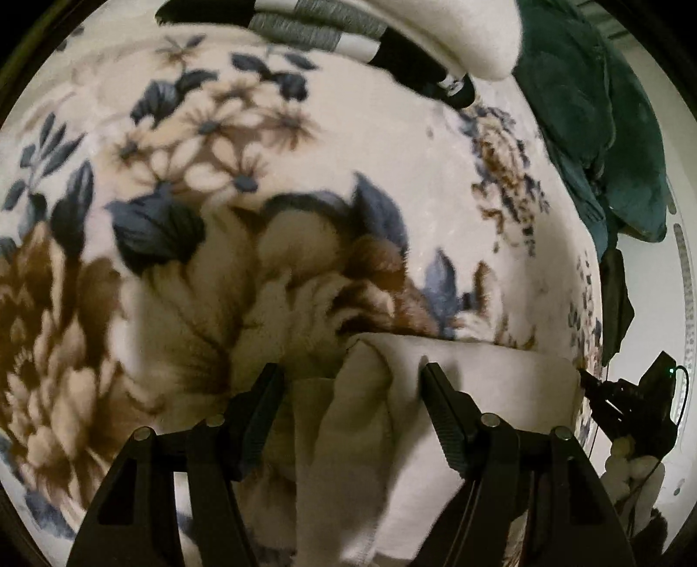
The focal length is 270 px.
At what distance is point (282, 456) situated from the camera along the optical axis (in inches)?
4.04

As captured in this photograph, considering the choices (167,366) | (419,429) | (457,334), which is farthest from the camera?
(457,334)

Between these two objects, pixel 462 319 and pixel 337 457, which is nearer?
pixel 337 457

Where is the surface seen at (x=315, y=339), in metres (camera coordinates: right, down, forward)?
(-0.014, 0.020, 0.115)

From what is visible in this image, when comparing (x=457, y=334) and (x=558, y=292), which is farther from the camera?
(x=558, y=292)

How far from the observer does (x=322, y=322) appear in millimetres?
117

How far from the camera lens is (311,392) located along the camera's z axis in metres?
0.11

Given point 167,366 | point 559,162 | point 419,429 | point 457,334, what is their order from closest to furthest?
point 167,366 → point 419,429 → point 457,334 → point 559,162

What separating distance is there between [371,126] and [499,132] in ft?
0.61

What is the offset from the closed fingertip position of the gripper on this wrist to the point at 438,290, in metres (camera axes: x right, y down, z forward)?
(0.055, -0.037, 0.024)

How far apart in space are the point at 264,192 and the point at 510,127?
0.31 m

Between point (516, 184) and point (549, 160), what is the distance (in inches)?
7.25

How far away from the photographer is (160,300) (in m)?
0.09

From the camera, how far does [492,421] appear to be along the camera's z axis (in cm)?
7.0

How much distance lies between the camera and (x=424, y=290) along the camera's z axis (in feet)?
0.49

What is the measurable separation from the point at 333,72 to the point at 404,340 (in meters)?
0.17

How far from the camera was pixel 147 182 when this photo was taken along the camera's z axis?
0.08 metres

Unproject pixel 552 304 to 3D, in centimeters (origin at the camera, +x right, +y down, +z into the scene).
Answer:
(22.6, 1.1, 23.0)

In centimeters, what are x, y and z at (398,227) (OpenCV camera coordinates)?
(2.9, -3.7, 14.4)

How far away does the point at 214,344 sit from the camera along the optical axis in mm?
95

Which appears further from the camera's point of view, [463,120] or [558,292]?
[558,292]

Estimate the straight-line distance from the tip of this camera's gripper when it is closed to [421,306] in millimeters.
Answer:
53

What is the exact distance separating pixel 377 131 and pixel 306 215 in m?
0.08

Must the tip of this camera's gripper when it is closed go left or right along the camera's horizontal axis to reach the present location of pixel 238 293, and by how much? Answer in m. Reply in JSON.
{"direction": "left", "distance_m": 0.044}

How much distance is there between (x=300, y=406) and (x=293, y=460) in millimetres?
29

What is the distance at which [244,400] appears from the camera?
0.269 ft

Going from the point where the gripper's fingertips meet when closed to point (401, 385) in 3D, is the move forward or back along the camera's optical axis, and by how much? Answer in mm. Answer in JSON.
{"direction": "back", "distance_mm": 22}
